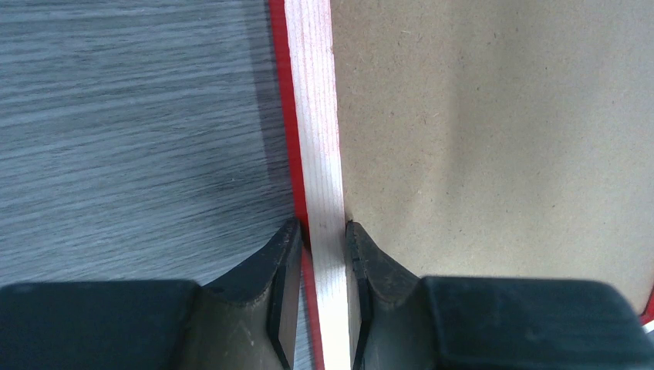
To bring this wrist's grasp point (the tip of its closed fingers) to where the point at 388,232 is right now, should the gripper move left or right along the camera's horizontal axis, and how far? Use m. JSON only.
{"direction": "right", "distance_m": 0.032}

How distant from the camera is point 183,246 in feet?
0.442

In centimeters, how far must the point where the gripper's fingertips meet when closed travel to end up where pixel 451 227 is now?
7.3

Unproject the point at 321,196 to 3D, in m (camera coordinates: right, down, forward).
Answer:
(-0.002, 0.004, 0.134)

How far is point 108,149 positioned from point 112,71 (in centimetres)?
2.6

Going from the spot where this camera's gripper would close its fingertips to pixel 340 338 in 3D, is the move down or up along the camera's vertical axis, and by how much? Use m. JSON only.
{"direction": "down", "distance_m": 0.055}

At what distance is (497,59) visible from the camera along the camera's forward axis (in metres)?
0.149

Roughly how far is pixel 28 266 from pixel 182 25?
100 mm

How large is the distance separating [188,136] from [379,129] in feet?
0.246

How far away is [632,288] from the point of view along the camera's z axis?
10.89 inches

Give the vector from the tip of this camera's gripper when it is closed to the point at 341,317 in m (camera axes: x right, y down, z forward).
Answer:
(0.009, 0.043, 0.007)

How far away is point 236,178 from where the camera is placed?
0.438 ft

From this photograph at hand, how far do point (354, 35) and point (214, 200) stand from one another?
0.083 m

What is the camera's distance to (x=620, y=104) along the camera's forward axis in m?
0.191

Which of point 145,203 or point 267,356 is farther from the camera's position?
point 145,203

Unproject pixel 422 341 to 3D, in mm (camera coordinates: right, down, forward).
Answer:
(12, 20, 43)

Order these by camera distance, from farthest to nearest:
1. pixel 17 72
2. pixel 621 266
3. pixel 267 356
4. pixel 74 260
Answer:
pixel 621 266 > pixel 74 260 > pixel 17 72 > pixel 267 356

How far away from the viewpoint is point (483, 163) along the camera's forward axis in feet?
0.549

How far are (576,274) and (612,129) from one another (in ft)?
0.347

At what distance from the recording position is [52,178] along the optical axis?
110 millimetres

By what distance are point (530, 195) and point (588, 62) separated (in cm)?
7.4

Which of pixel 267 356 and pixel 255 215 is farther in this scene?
pixel 255 215

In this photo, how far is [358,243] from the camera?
0.112m

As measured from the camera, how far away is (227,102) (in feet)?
0.403

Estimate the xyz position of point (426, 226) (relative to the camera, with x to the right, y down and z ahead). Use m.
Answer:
(0.050, 0.020, 0.168)

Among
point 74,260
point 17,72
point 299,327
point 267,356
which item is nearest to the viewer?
point 267,356
